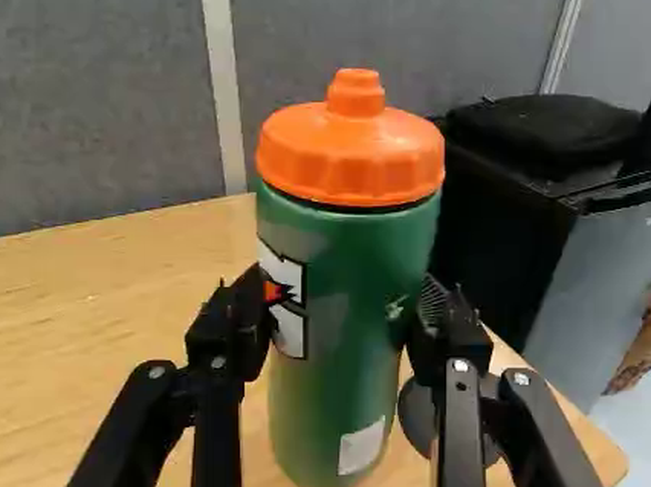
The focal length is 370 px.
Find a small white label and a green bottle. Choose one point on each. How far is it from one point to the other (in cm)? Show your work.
Small white label: at (359, 446), depth: about 17.6 cm
Green bottle: at (349, 165), depth: about 10.5 cm
Difference in the image plane: about 12.7 cm
Depth difference = 17.6 - 10.5 = 7.1 cm
Total distance = sqrt(difference in the image plane^2 + depth difference^2) = sqrt(12.7^2 + 7.1^2) = 14.5 cm
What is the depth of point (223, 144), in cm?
64.8
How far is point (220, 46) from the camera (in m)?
0.576
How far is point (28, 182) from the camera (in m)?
0.536
